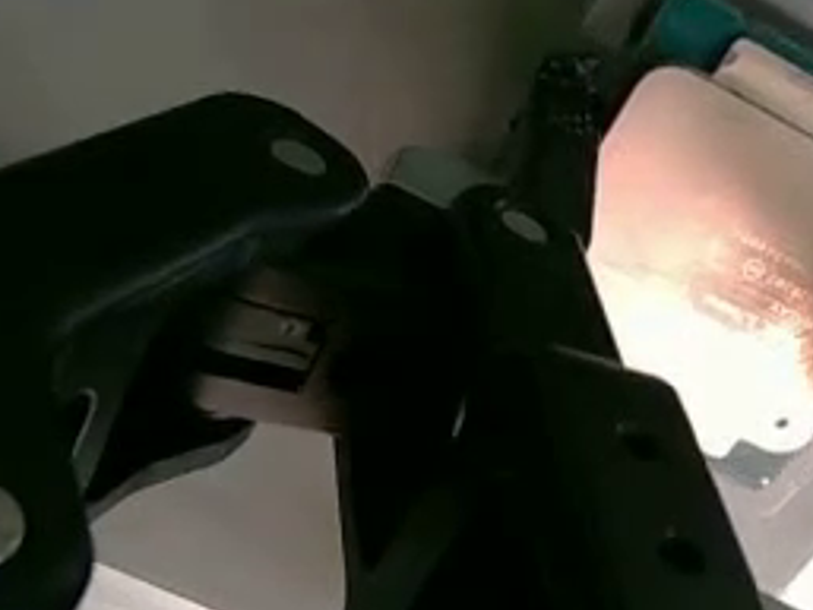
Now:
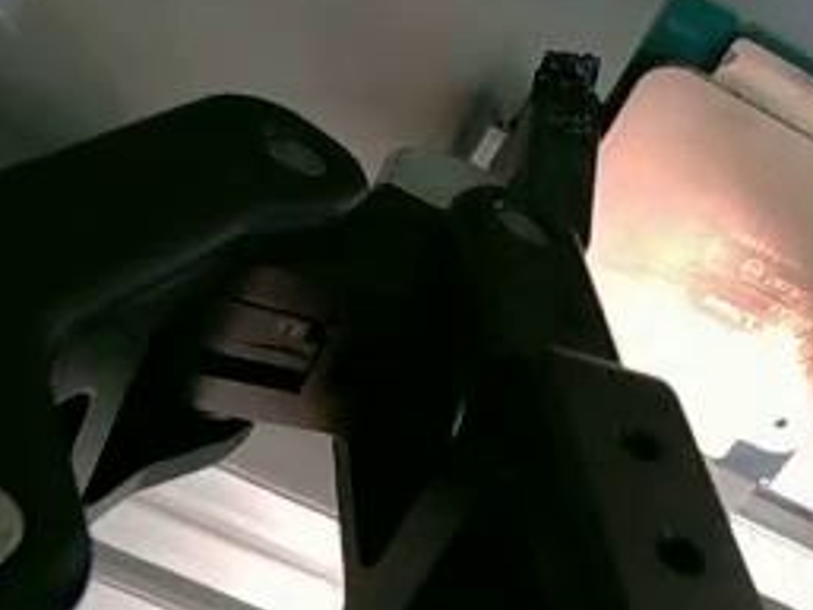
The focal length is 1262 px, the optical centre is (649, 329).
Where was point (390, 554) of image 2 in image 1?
on the gripper
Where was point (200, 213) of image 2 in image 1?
on the gripper
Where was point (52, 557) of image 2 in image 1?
on the gripper
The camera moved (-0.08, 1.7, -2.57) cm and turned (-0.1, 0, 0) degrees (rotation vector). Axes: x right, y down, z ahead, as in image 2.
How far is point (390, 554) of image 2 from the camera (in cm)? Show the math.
Match in image 1: it moves with the camera, so can't triangulate
Estimated depth ≈ 9.8 cm
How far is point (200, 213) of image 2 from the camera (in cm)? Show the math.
Match in image 1: it moves with the camera, so can't triangulate
Estimated depth ≈ 9.4 cm
